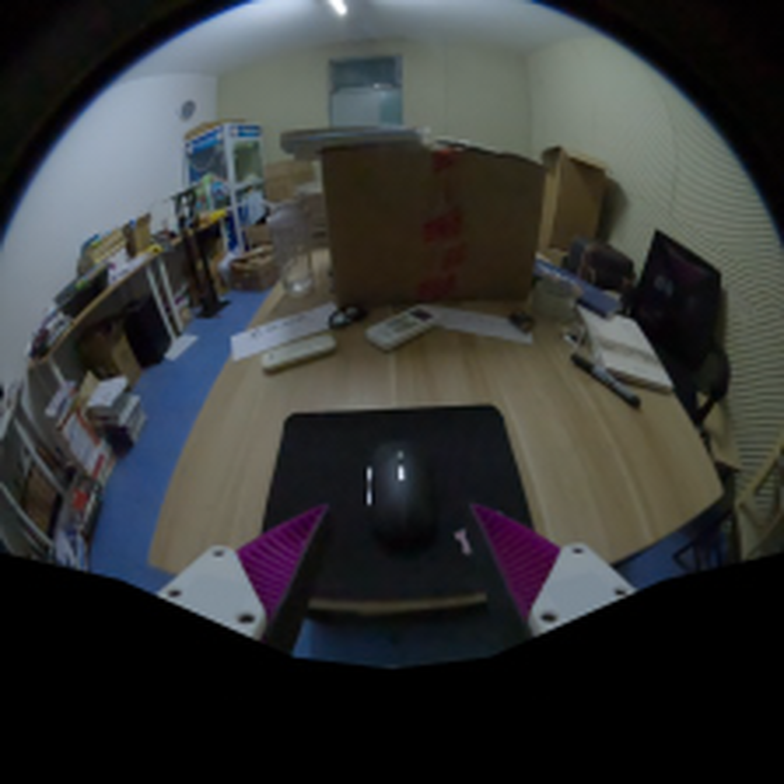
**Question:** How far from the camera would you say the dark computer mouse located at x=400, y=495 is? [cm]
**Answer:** Maybe 24.3 cm.

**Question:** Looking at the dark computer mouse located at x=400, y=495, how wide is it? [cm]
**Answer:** roughly 5.4 cm

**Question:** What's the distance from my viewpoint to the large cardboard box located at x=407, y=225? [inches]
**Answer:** About 18.3 in.

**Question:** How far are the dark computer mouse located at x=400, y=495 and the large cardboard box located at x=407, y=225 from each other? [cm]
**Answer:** Approximately 42.7 cm.

